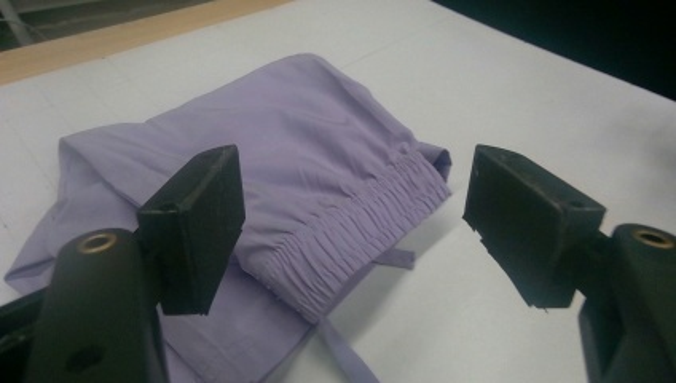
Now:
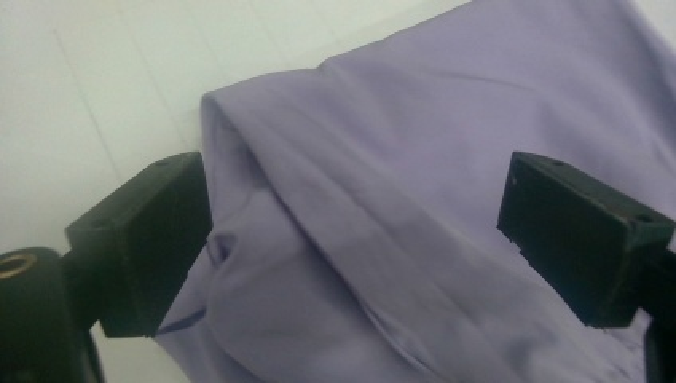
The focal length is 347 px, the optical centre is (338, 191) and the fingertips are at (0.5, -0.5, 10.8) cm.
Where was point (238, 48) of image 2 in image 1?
[87, 119]
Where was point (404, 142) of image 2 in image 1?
[197, 146]
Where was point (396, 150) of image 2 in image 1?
[192, 150]
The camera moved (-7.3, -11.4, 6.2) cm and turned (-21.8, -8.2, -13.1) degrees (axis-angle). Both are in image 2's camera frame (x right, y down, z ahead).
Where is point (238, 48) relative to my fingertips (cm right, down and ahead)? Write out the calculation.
Same point in image 1: (87, 119)
Lens distortion: small
With the camera's turn undone = (87, 119) rotated by (21.8, 8.2, 13.1) degrees = (156, -83)
Parallax in y = -83 - 48 = -131 px
Pixels from centre = -83 - 191 = -274 px
Depth = (focal length * move down - pixels from centre * move ahead) / parallax = (347 * (-11.4) - (-274) * 6.2) / (-131) = (-3955.8 - (-1698.8)) / (-131) = -2257 / (-131) = 17.2 cm
Right of the camera = (x - centre x) * depth / focal length = (238 - 338) * 17.2 / 347 = -5.0 cm
Down from the camera = (y - centre y) * depth / focal length = (48 - 191) * 17.2 / 347 = -7.1 cm
Offset = (right, down, depth) - fingertips = (-5.0, -7.1, 17.2) - (0.5, -0.5, 10.8) = (-5.5, -6.6, 6.4) cm
Would the fingertips close on that exact spot? no
